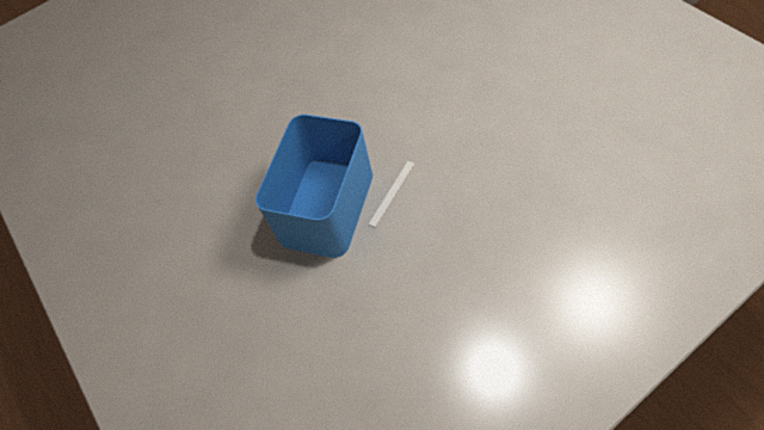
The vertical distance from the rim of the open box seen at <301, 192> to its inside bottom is 9 centimeters.
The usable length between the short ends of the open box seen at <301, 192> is 13 centimeters.
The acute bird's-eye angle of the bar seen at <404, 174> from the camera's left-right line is 61 deg.
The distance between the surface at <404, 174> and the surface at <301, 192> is 13 centimeters.
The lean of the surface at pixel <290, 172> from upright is 0 deg.
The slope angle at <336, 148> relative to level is 90 deg.
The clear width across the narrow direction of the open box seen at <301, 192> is 8 centimeters.
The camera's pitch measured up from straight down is 31 deg.
